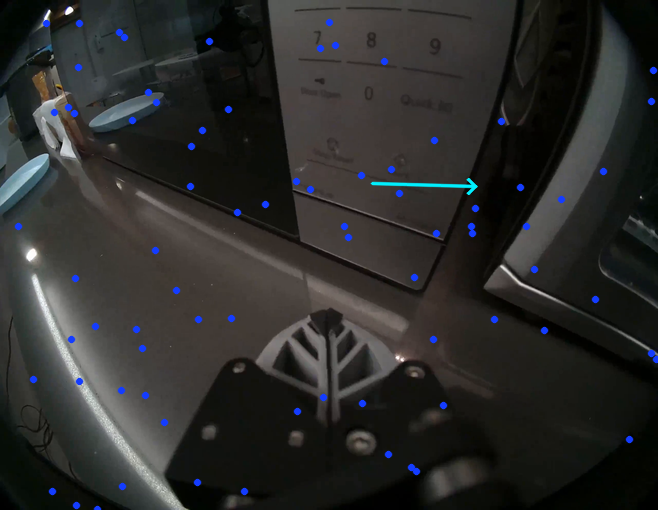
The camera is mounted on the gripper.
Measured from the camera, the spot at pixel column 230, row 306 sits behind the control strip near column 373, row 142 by 60 millimeters.
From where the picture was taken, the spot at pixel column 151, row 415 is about 113 millimeters away.
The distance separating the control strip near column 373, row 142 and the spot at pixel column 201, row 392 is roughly 148 millimeters.
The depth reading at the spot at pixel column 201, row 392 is 122 millimeters.
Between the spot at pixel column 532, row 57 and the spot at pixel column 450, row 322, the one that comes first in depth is the spot at pixel column 450, row 322.
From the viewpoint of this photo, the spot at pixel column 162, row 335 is 144 millimeters away.
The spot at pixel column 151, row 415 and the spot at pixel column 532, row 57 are 545 millimeters apart.
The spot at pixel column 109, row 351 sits 135 millimeters from the camera.
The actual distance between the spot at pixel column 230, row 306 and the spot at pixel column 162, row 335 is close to 46 millimeters.
